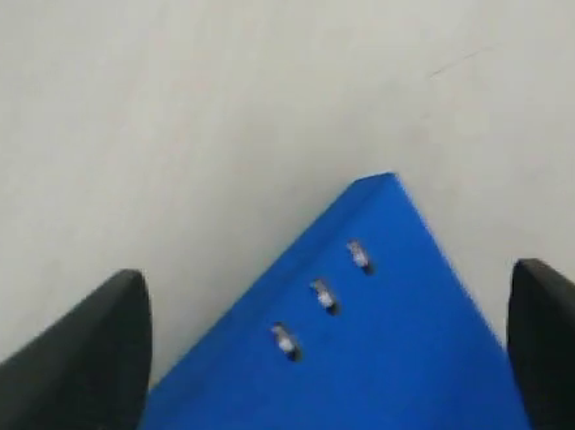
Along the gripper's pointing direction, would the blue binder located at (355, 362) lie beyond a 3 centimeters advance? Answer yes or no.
yes
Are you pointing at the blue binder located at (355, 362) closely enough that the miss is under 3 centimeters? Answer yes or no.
no
